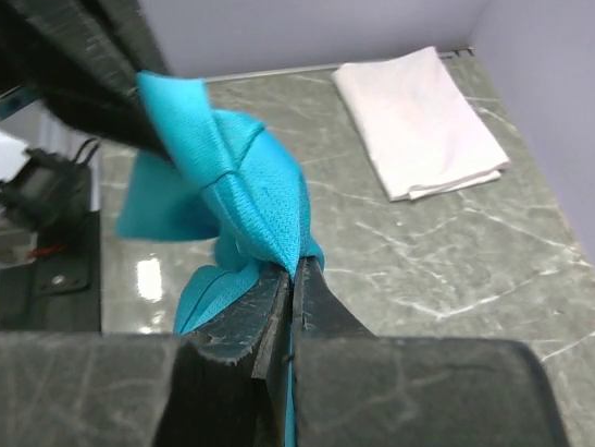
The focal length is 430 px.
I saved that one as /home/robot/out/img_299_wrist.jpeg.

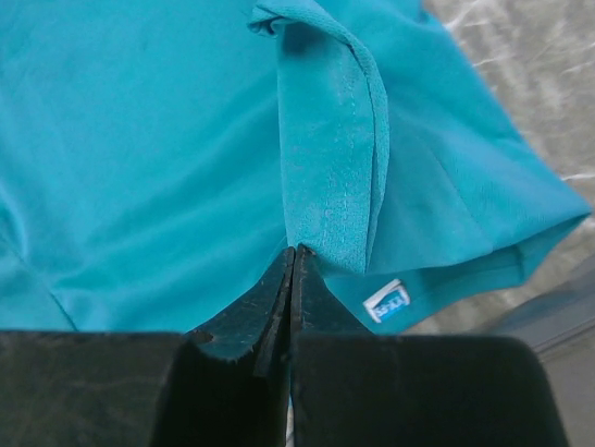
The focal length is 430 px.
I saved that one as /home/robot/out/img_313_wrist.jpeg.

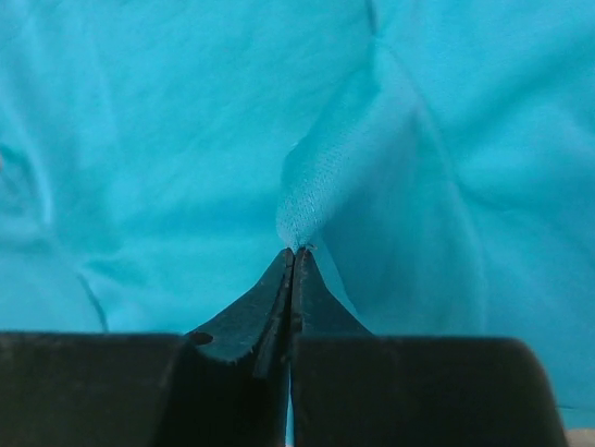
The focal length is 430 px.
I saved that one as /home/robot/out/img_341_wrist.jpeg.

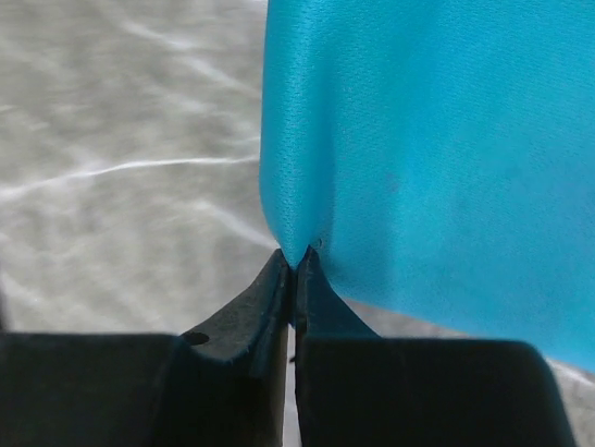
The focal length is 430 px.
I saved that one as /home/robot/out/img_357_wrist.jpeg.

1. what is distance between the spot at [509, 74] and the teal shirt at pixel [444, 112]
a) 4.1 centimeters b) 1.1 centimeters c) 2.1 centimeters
c
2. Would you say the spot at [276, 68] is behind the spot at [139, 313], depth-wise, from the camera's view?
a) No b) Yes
a
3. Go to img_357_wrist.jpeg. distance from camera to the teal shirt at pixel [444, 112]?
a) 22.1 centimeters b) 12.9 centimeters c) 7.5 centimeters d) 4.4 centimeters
b
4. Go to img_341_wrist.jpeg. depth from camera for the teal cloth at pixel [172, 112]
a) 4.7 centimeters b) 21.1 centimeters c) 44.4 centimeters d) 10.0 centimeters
b
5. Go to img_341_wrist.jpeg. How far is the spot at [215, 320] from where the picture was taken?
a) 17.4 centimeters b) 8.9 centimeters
b
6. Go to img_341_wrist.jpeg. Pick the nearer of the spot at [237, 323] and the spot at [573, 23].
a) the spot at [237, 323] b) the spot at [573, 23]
a
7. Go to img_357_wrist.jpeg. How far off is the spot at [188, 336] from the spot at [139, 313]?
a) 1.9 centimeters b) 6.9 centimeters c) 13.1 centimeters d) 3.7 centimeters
c
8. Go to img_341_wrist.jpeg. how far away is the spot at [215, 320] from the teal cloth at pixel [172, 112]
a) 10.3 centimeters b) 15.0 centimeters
b
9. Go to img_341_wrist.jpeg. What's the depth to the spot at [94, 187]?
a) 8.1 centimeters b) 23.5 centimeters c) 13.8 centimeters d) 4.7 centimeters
b
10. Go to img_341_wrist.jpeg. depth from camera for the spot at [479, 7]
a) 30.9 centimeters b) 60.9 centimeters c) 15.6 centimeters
c
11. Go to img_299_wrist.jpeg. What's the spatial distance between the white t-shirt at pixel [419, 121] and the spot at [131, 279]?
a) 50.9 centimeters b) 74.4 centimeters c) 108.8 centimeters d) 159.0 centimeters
a
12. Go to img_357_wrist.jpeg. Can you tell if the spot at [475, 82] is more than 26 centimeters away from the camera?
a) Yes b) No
b
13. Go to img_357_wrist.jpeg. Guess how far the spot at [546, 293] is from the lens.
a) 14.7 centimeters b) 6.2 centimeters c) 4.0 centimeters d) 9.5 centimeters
a
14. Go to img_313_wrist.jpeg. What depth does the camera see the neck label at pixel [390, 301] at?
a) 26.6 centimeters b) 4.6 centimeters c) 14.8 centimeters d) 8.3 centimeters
a
